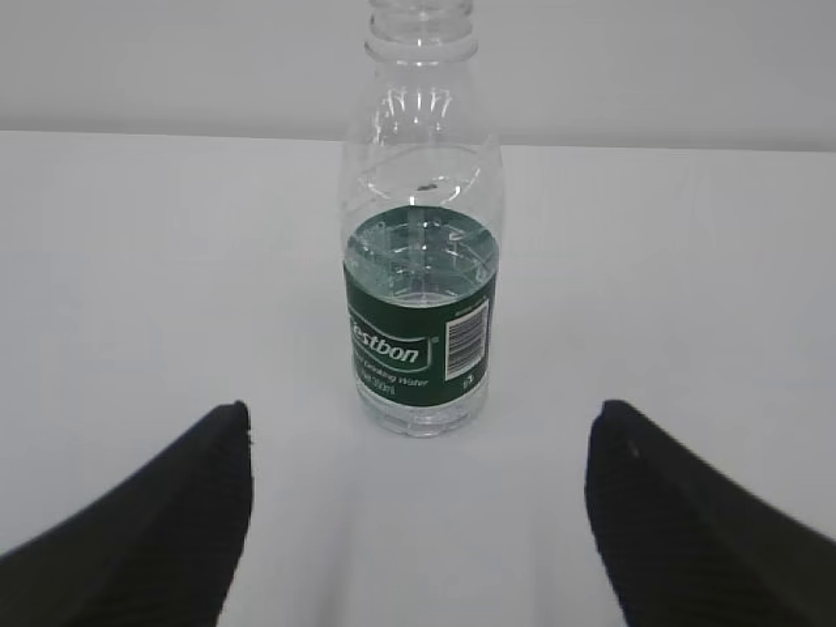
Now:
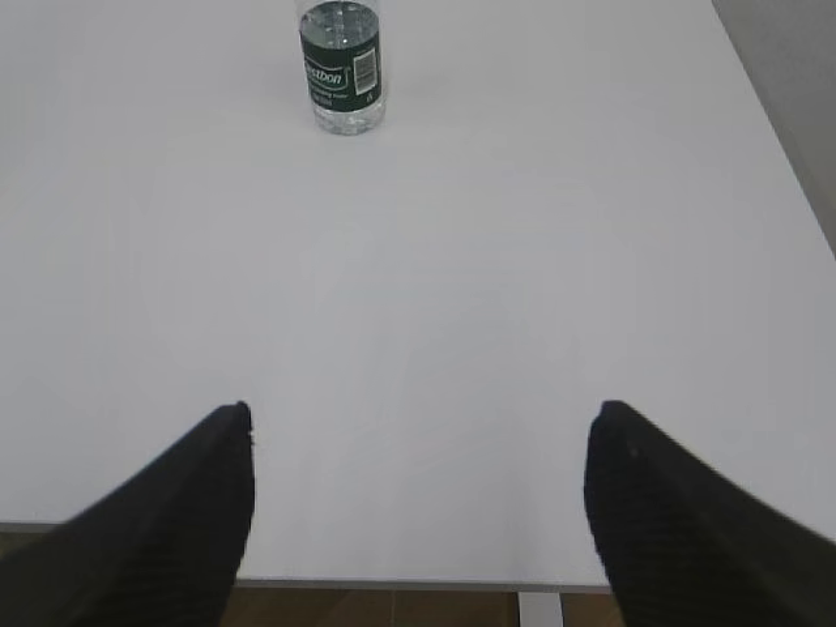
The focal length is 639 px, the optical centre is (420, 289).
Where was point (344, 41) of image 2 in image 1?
[430, 294]
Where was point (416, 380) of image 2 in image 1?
out of view
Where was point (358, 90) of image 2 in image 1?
[449, 374]
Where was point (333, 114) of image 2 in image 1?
[397, 407]
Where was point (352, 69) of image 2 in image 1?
[441, 341]
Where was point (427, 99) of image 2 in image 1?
[561, 366]
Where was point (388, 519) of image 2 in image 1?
out of view
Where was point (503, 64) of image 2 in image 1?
[683, 303]
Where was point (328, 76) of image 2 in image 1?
[393, 350]
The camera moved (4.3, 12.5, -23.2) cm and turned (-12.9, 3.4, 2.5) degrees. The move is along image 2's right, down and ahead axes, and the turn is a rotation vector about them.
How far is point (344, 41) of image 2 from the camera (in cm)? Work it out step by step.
In image 1: (430, 294)
Lens distortion: small
With the camera's turn undone = (430, 294) rotated by (12.9, -3.4, -2.5) degrees = (389, 148)
Disparity in y = 148 - 41 = 107 px
Pixels from centre = 148 - 289 = -141 px
Depth = (focal length * move down - pixels from centre * move ahead) / disparity = (639 * 12.5 - (-141) * (-23.2)) / 107 = (7987.5 - 3271.2) / 107 = 4716.3 / 107 = 44.1 cm
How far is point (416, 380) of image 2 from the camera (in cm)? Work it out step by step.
In image 1: out of view, so can't triangulate
Depth ~ 38.0 cm
